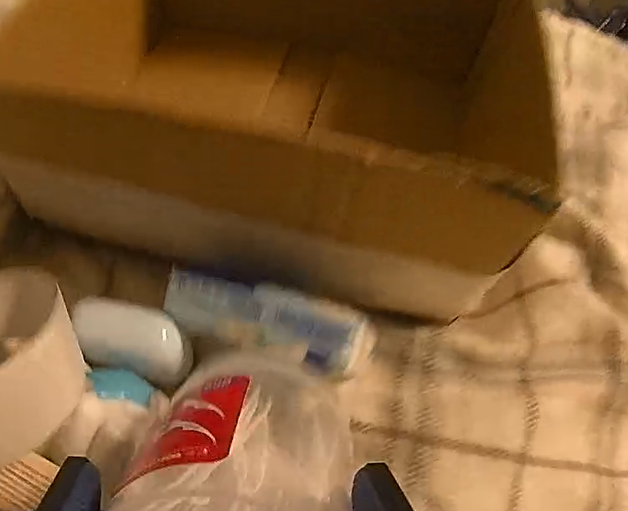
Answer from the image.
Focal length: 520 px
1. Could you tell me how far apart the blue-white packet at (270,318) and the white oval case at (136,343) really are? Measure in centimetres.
5.1 cm
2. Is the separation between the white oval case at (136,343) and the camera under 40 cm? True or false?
true
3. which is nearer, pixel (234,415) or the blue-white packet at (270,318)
pixel (234,415)
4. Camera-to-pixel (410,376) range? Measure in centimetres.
20.9 cm
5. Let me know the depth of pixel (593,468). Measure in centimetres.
19.1 cm
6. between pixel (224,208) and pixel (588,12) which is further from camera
pixel (588,12)
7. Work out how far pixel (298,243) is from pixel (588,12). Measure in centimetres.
165.6 cm
